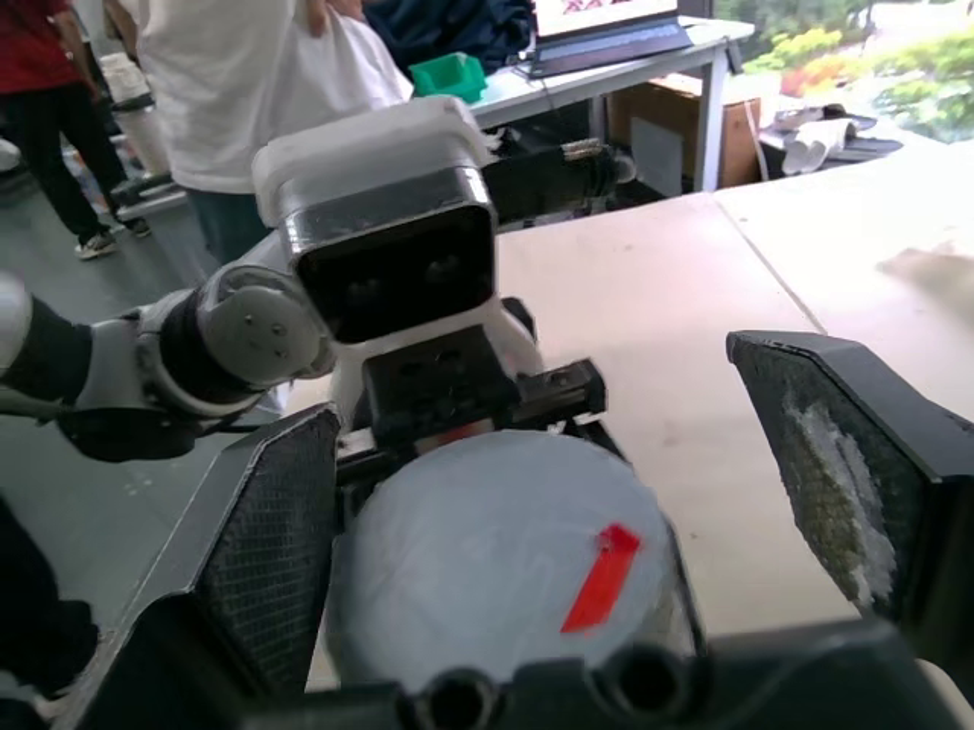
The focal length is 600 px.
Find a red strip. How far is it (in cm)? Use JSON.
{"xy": [597, 599], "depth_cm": 7.8}
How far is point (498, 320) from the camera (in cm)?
15.0
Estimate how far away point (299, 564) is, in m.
0.077
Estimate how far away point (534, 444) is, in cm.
10.0
